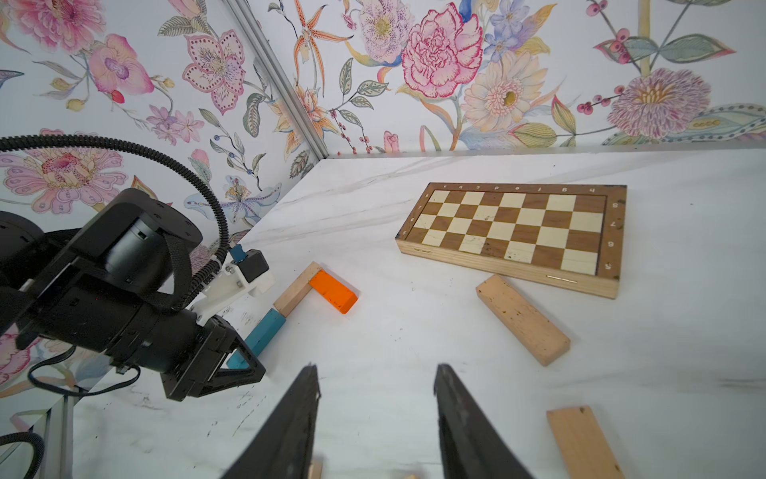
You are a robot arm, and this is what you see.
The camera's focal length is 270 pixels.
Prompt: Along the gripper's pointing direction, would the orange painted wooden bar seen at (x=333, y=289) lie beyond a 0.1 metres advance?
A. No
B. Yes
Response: B

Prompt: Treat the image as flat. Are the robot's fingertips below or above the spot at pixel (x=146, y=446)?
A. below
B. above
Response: B

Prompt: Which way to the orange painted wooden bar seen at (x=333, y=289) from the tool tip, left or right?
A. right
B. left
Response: B

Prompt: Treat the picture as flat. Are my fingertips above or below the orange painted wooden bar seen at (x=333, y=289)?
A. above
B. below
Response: B

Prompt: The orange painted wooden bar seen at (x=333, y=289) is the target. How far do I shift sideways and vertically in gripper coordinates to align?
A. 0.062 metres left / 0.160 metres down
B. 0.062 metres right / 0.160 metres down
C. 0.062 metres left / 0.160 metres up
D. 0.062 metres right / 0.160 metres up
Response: A

